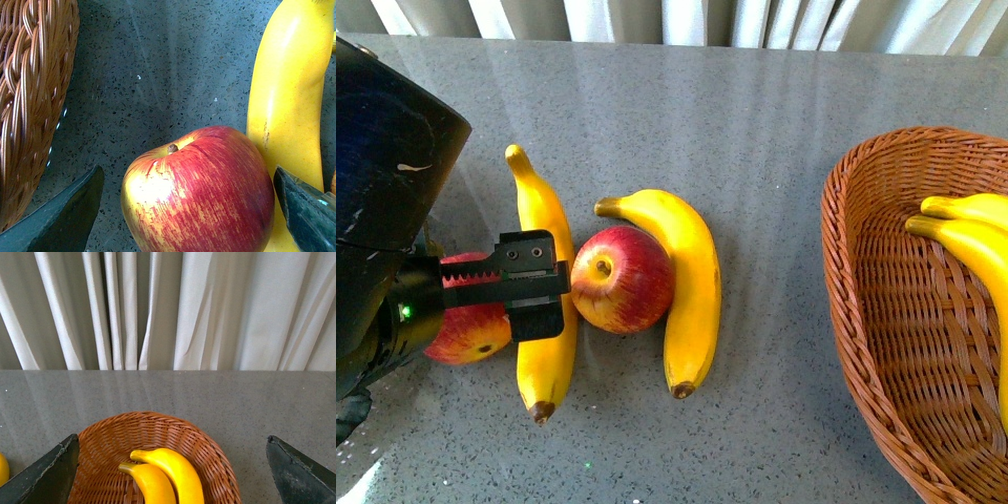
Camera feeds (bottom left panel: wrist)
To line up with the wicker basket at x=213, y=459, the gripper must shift right.
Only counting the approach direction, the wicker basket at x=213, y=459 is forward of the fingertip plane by 15 cm.
